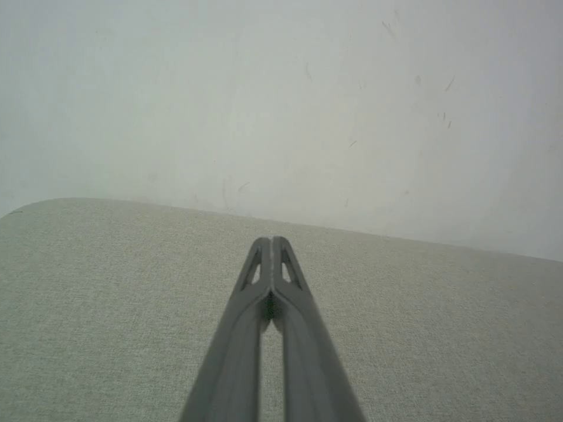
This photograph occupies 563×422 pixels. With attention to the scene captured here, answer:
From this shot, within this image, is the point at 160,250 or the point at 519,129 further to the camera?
the point at 519,129

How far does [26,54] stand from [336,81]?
0.53 m

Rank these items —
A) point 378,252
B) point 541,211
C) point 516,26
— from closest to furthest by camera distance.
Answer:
point 378,252
point 516,26
point 541,211

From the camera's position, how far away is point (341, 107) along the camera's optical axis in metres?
0.54

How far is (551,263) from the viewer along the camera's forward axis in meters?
0.54

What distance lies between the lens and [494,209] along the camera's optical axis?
2.184 feet

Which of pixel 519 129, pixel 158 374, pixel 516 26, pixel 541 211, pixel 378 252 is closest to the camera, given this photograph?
pixel 158 374

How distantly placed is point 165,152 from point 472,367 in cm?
57.0

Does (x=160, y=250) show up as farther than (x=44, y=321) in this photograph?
Yes

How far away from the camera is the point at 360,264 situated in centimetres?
38.7

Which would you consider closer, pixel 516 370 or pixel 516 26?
pixel 516 370

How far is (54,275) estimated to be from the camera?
10.98 inches

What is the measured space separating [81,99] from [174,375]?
0.52 metres

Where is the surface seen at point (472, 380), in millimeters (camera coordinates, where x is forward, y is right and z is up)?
(245, 171, -152)

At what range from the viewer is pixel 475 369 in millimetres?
256

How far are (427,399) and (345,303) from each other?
11.0 centimetres

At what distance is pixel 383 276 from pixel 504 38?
19.33 inches

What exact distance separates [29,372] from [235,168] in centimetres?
44.9

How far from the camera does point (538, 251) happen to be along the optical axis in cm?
73.4

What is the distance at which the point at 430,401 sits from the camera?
0.22 meters

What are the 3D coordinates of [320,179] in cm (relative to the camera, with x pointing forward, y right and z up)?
(60.6, 8.2, 6.6)

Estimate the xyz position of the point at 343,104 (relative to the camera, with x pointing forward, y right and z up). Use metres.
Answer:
(0.539, 0.115, 0.197)

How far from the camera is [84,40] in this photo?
0.47 metres
